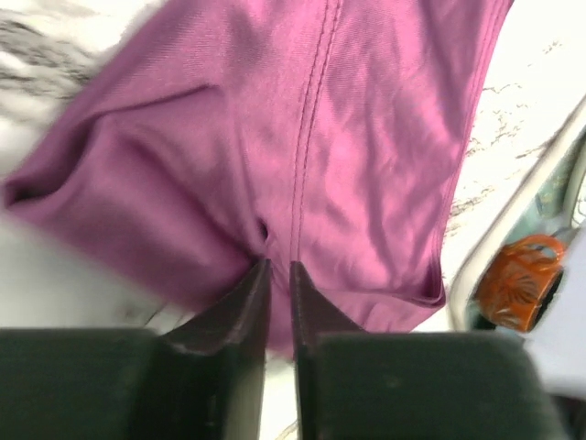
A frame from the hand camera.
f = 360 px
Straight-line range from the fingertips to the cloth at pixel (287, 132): 0.057 metres.
